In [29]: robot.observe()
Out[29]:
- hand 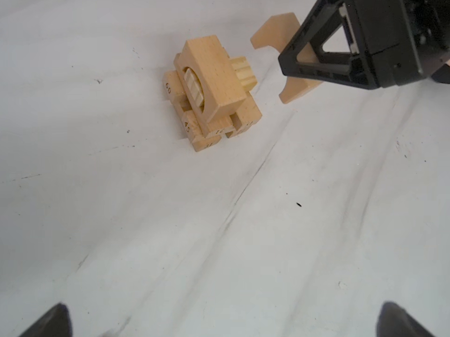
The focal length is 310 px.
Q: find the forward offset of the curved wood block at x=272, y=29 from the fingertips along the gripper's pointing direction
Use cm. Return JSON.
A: {"result_cm": 19.5}
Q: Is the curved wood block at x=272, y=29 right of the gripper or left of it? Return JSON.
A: {"result": "right"}
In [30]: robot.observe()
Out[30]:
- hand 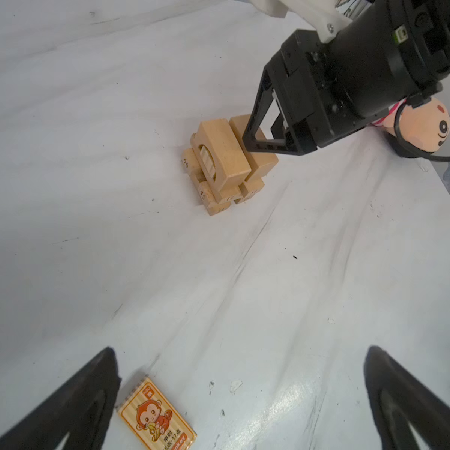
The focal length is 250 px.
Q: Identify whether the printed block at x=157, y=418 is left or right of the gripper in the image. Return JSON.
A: {"result": "left"}
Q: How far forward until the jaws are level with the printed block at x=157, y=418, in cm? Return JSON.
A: {"result_cm": 4.9}
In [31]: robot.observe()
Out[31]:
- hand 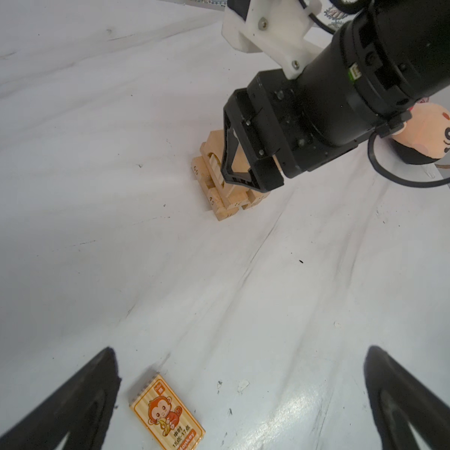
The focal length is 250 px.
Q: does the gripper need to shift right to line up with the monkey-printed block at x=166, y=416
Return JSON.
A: {"result": false}
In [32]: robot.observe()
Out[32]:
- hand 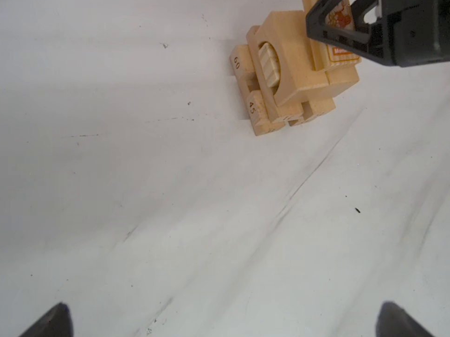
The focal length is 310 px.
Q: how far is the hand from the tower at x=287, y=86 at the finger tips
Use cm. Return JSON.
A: {"result_cm": 16.3}
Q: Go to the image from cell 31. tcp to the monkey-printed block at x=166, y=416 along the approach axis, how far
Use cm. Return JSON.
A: {"result_cm": 5.4}
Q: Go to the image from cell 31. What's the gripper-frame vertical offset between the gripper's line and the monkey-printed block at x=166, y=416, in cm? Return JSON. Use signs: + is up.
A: {"up_cm": -13.7}
